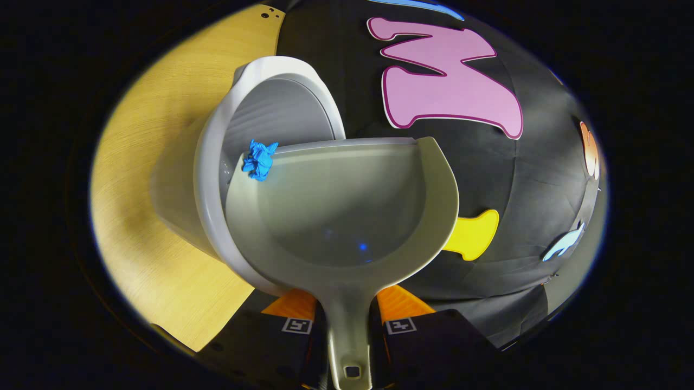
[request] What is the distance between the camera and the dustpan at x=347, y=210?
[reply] 15.8 centimetres
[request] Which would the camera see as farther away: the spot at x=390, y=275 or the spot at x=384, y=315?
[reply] The spot at x=390, y=275
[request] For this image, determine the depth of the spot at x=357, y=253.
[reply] 14.7 centimetres
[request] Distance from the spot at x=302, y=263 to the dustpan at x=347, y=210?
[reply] 6.9 centimetres
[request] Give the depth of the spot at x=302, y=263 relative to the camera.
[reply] 14.1 centimetres
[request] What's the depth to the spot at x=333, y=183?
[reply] 16.4 centimetres
